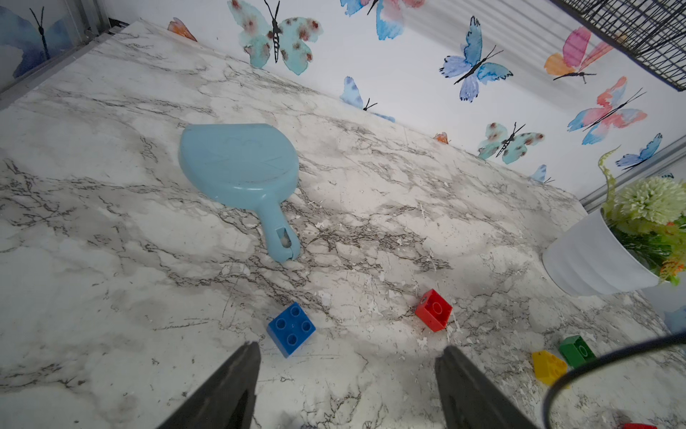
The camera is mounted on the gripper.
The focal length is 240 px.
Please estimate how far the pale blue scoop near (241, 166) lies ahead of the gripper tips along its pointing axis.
approx. 21.7 cm
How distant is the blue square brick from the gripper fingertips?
approx. 13.7 cm
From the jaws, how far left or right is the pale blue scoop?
12.3 cm to the left
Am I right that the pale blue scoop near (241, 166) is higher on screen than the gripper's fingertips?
yes
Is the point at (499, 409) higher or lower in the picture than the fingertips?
lower
